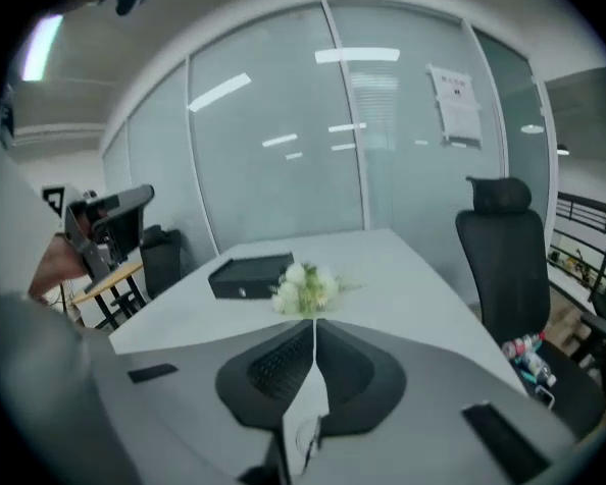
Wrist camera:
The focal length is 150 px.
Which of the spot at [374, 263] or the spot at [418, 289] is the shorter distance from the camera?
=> the spot at [418, 289]
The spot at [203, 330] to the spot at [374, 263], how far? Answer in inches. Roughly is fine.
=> approximately 20in
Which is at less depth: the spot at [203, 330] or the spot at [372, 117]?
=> the spot at [203, 330]
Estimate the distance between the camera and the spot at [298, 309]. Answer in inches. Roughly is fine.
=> approximately 12in
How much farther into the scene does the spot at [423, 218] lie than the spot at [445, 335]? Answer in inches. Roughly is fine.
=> approximately 23in
